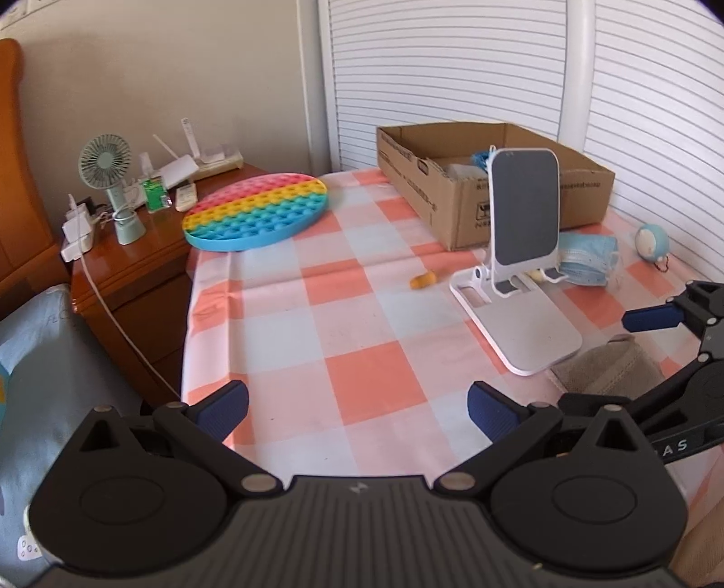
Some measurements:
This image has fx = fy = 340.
Q: What distance separates point (392,473) from the camera? Give it in metres.
A: About 0.172 m.
Q: Camera-to-point (517,39) range? Give it in metres.
A: 0.430 m.
Q: From the viewpoint of this shot, is point (77,317) under 0.3 m away? Reply YES or NO.
A: NO
Q: Compute the depth of point (191,169) in camera coordinates. Give it in metres.
A: Estimated at 0.680 m.
